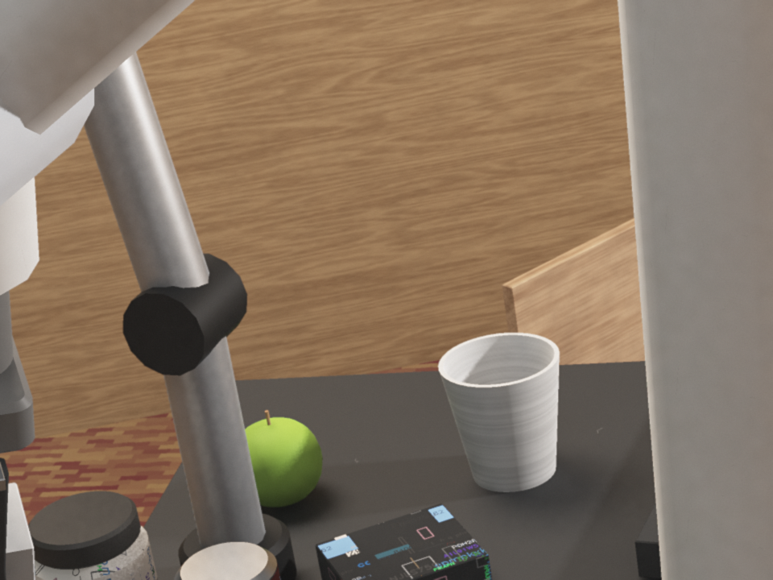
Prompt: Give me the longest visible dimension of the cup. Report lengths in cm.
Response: 10.7

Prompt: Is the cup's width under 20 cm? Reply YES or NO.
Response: YES

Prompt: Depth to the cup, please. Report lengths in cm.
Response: 125.0

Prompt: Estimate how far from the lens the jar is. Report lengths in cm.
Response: 100.4

